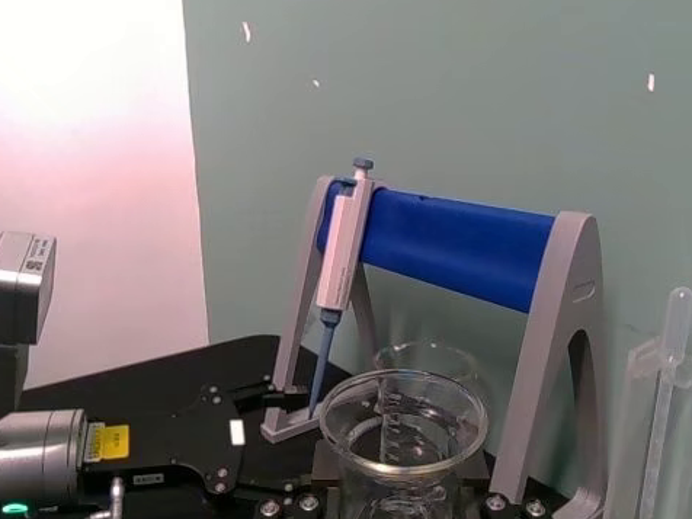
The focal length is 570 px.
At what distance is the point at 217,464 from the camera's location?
0.357 m

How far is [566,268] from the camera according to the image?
0.360 m

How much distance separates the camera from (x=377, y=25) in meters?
0.623

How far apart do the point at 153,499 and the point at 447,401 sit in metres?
0.436

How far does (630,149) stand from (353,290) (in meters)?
0.310

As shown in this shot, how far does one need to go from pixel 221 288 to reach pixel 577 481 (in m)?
0.735

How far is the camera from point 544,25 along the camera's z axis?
18.15 inches

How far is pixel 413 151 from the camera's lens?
0.607m

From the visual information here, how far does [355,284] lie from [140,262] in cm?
58.2

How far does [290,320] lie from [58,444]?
10.92 inches

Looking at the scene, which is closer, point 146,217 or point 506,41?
point 506,41

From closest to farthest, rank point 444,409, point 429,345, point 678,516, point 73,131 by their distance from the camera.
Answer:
point 444,409, point 678,516, point 429,345, point 73,131

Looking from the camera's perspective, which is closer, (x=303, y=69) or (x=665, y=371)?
(x=665, y=371)

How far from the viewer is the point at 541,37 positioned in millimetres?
465

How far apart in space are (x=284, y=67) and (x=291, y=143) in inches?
3.92

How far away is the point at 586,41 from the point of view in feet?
1.423

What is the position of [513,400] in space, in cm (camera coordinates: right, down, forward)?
(11.4, 9.6, 38.0)

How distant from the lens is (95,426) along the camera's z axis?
365 millimetres

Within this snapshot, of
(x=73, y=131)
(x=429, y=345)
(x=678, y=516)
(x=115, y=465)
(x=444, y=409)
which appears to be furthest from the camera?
(x=73, y=131)

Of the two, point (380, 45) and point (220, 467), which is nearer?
point (220, 467)

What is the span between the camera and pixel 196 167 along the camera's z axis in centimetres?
107.3

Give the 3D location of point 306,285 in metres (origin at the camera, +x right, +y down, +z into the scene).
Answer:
(-0.038, 0.026, 0.562)

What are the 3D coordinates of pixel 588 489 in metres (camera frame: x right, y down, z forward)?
(0.206, 0.196, 0.470)
